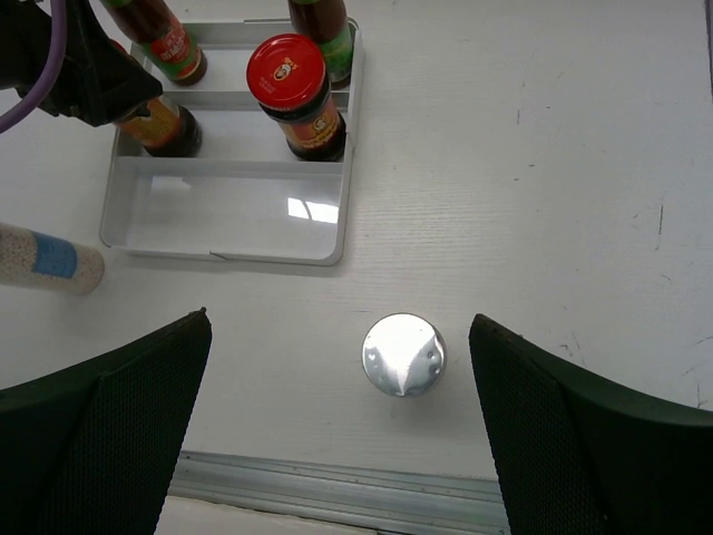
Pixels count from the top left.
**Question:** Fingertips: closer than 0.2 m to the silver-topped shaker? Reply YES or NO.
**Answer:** YES

